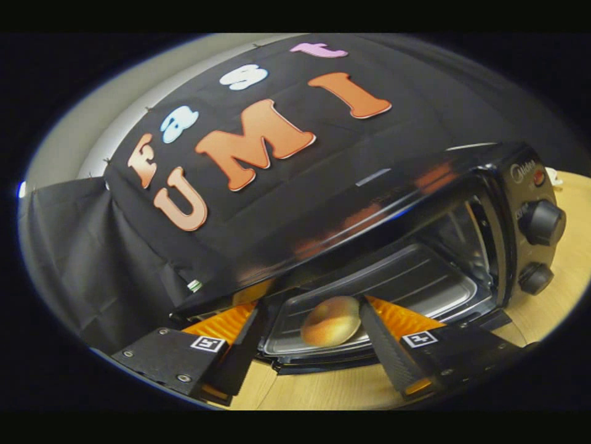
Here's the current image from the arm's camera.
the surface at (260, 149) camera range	0.705 m
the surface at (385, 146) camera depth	0.622 m
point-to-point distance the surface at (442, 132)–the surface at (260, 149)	0.717 m
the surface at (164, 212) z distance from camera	0.879 m
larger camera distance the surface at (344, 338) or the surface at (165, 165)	the surface at (165, 165)
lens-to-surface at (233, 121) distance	0.677 m
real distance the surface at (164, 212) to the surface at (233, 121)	0.611 m
